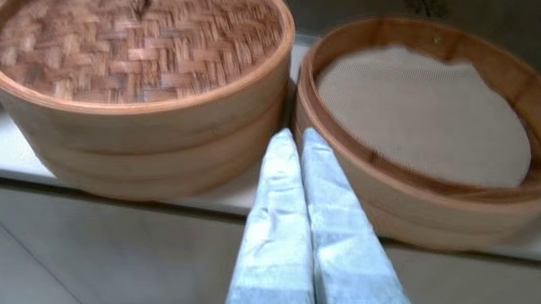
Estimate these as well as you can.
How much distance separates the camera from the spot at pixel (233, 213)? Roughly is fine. 331 mm
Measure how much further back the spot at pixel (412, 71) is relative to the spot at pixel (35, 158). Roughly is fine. 69 mm
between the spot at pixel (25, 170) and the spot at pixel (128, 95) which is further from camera The spot at pixel (25, 170)
